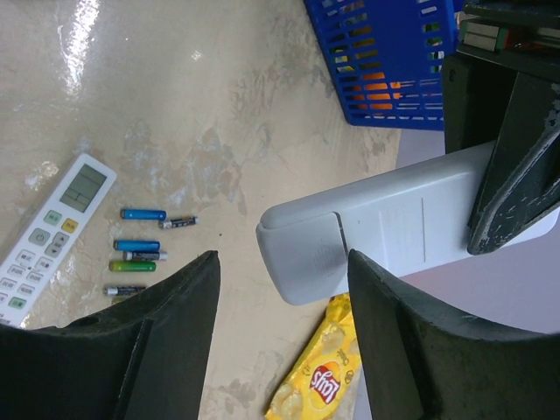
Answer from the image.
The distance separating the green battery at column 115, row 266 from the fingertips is 0.24 m.
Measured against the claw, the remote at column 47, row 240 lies left.
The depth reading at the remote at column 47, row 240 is 0.28 m.
